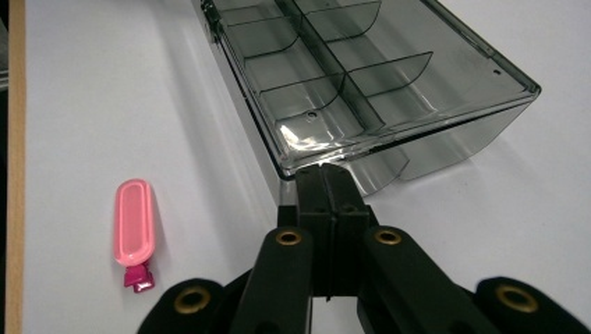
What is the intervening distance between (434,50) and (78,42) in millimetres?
228

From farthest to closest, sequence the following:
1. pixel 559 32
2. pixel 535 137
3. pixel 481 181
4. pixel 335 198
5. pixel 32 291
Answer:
pixel 559 32 > pixel 535 137 > pixel 481 181 > pixel 32 291 > pixel 335 198

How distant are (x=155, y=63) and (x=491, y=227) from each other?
0.709 feet

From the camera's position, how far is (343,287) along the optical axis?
7.9cm

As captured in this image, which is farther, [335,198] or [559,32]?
[559,32]

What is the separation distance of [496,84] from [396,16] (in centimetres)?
8.6

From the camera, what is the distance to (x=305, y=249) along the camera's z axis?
0.220 feet

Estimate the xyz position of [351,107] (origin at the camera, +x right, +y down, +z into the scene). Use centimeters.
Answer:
(3.2, -3.4, 16.9)

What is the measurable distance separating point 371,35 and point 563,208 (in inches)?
6.25

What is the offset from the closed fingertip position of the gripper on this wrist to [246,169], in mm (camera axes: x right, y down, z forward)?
(-34, -8, 45)

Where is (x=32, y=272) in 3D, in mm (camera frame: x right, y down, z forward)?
(-107, 43, 123)

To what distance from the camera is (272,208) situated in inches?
5.75

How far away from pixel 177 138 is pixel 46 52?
0.376 feet

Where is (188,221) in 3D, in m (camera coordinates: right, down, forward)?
(-0.049, 0.025, 0.139)

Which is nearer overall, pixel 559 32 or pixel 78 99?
pixel 78 99

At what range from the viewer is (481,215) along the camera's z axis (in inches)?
5.98

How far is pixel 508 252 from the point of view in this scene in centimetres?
14.2

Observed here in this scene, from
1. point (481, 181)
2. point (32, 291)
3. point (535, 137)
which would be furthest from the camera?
point (535, 137)

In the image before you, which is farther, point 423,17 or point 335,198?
point 423,17

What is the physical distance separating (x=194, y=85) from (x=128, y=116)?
0.04m

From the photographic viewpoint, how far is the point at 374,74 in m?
0.17

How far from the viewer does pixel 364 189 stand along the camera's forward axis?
144mm

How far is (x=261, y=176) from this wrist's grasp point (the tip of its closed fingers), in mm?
51

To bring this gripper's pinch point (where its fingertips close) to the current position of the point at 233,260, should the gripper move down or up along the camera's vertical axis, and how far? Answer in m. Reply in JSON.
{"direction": "down", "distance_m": 0.032}

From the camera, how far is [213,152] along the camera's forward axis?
0.16 metres

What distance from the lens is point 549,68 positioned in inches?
8.74

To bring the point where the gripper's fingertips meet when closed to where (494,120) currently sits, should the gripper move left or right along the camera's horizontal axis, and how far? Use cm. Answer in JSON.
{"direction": "right", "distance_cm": 7.9}
